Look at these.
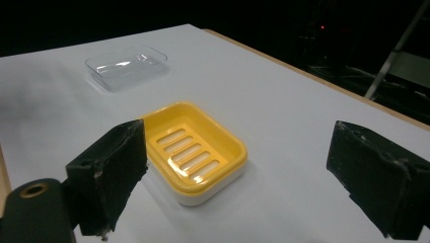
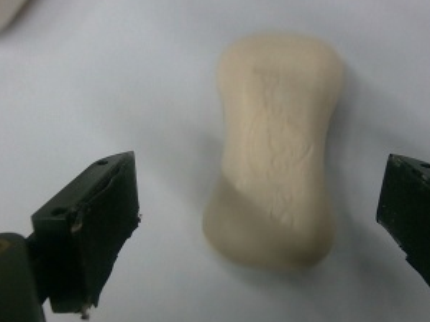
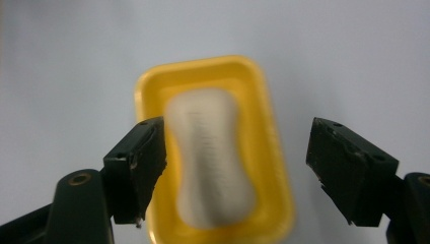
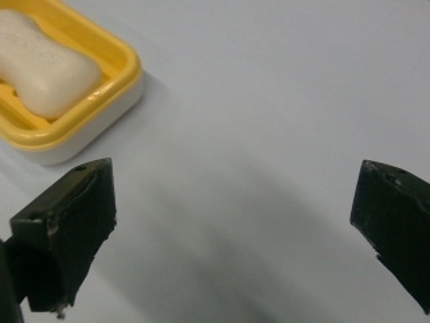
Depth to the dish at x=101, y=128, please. 18.0 cm
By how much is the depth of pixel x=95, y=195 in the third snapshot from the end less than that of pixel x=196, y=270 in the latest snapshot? 8.9 cm
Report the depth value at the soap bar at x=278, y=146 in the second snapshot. 11.4 cm
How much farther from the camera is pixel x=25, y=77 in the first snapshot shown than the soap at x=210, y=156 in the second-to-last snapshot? 25.4 cm
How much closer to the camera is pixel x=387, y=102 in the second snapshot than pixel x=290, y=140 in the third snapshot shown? 4.7 cm
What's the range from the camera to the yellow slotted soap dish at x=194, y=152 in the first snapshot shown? 27.0 cm
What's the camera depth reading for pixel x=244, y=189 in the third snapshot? 13.6 cm
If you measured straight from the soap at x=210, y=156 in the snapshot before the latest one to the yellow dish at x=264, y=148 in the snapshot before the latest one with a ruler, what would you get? 4.1 cm
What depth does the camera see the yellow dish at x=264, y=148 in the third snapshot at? 15.5 cm
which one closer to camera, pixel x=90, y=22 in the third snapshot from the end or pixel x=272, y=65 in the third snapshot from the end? Pixel x=272, y=65 in the third snapshot from the end
